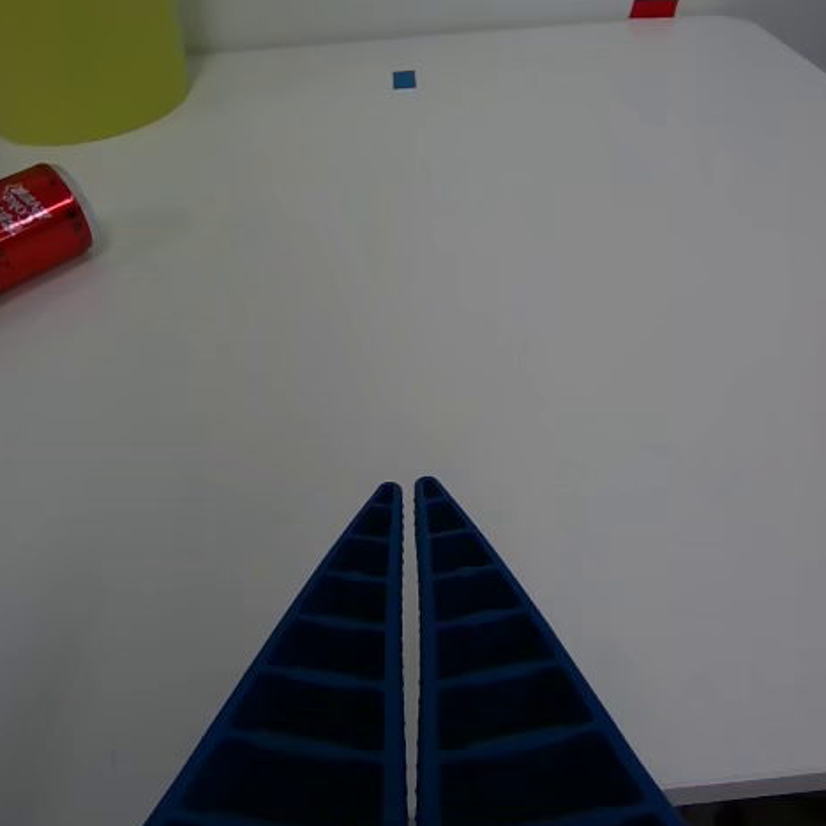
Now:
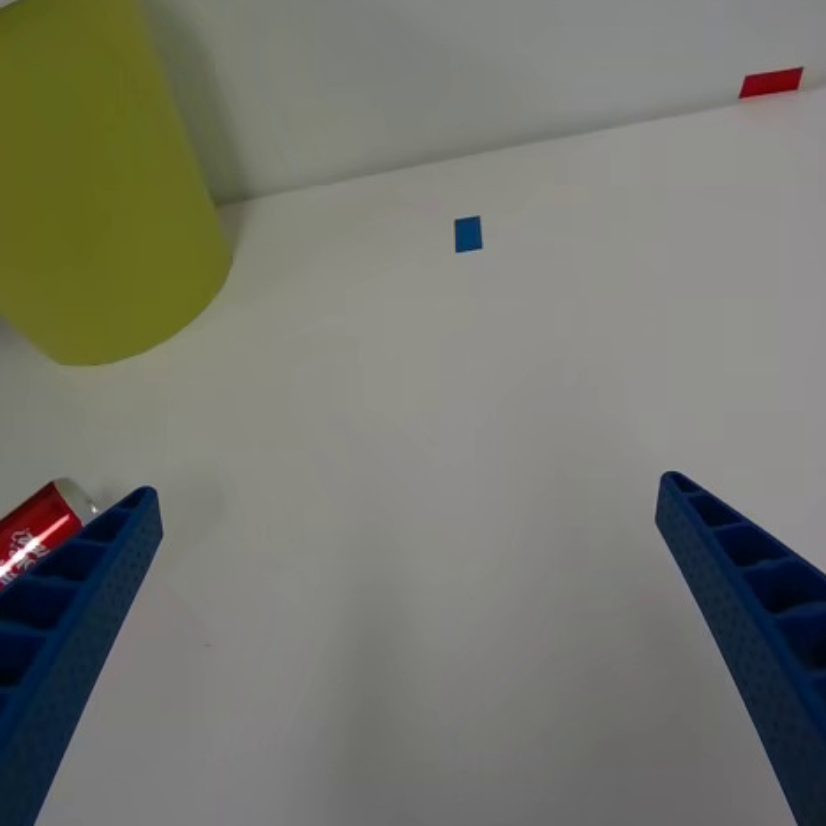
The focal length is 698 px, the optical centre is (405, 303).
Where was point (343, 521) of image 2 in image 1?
[295, 230]
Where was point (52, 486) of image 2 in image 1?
[45, 166]
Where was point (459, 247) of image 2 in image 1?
[396, 87]
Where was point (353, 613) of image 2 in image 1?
[304, 276]
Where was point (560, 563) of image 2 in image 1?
[474, 249]
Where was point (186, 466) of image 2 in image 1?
[152, 202]
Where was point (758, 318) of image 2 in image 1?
[632, 131]
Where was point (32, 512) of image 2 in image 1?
[27, 178]
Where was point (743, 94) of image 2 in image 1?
[632, 15]
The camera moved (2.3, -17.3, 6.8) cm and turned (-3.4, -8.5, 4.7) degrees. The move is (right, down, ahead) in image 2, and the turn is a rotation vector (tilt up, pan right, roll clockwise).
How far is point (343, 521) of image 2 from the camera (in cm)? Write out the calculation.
Match in image 1: (295, 230)
Lens distortion: small
Without the rotation = (295, 230) rotated by (3.4, 8.5, -4.7) degrees = (392, 194)
Shift in y = 194 - 521 = -327 px
Pixels from centre = 194 - 303 = -109 px
Depth = (focal length · move down - pixels from centre · move ahead) / shift = (698 · (-17.3) - (-109) · 6.8) / (-327) = (-12075.4 - (-741.2)) / (-327) = -11334.2 / (-327) = 34.7 cm
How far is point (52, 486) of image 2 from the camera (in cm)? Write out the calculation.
Match in image 1: (45, 166)
Lens distortion: small
Without the rotation = (45, 166) rotated by (3.4, 8.5, -4.7) degrees = (153, 157)
Shift in y = 157 - 486 = -329 px
Pixels from centre = 157 - 303 = -146 px
Depth = (focal length · move down - pixels from centre · move ahead) / shift = (698 · (-17.3) - (-146) · 6.8) / (-329) = (-12075.4 - (-992.8)) / (-329) = -11082.6 / (-329) = 33.7 cm
